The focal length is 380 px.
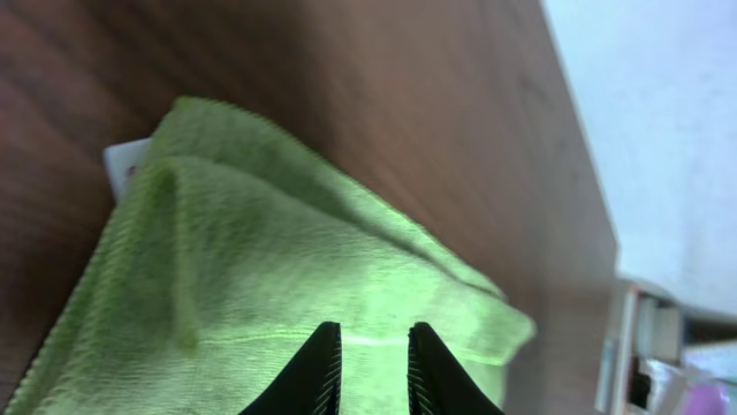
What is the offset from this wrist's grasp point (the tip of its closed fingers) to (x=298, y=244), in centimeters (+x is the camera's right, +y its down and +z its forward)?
(-2.8, -1.9, 5.5)

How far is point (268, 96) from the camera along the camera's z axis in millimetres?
150

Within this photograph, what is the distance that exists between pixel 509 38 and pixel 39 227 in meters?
0.34

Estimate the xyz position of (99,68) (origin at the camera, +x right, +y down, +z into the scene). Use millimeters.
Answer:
(-79, -41, 108)

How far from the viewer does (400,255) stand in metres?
0.20

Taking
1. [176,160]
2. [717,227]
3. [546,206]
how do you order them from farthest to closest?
[717,227]
[546,206]
[176,160]

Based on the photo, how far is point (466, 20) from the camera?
265 millimetres

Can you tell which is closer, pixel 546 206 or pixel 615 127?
pixel 546 206

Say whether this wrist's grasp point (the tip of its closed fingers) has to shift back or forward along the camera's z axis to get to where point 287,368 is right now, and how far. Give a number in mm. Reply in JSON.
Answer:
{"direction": "back", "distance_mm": 27}

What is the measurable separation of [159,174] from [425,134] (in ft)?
0.53

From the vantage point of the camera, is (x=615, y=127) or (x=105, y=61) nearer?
(x=105, y=61)

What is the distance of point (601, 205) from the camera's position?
0.67 m

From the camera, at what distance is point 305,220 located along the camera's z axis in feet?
0.50

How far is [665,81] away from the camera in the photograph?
1.514 ft

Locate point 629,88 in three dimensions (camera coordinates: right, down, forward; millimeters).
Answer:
(336, -156, 483)

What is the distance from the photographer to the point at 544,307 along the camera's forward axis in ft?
1.48

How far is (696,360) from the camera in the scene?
119.4 centimetres

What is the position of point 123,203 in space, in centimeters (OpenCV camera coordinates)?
(-7.5, -0.1, 11.3)

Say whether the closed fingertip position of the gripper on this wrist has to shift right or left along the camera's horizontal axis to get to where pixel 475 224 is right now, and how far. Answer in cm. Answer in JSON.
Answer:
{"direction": "right", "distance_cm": 8.3}

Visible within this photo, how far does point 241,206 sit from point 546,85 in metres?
0.38

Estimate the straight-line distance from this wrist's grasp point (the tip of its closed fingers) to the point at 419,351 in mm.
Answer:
21

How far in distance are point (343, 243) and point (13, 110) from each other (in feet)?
0.38

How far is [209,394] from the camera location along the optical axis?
0.13 m

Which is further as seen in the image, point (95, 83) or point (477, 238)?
point (477, 238)

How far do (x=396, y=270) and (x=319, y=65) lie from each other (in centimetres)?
10.7

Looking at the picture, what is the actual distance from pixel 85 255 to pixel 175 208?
0.090ft

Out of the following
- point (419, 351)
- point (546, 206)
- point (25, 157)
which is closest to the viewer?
point (419, 351)
